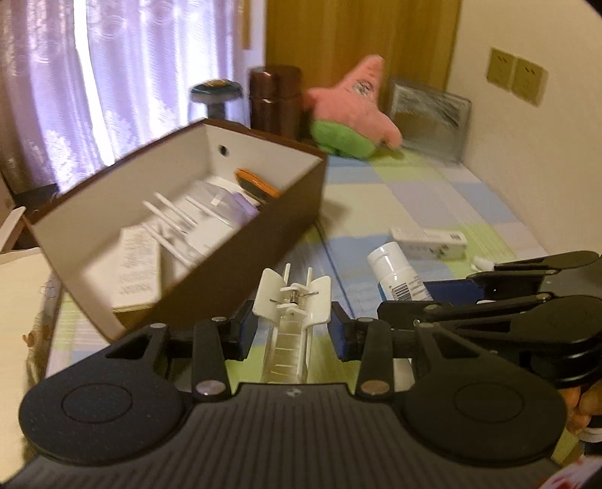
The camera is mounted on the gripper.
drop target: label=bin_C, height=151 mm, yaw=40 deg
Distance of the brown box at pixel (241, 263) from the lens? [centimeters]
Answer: 27.2
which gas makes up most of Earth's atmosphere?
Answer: nitrogen
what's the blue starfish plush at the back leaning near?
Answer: The starfish plush is pink, not blue, and it sits between a dark brown canister and a clear, silvery case.
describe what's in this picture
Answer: A black gripper holds a white plastic item over a pastel checked tablecloth, with a tilted open box of small items, a pink starfish plush and a second gripper with a white bottle nearby.
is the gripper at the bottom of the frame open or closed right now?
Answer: partly open, around a white object
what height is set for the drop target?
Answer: The drop target height is set to 151 mm.
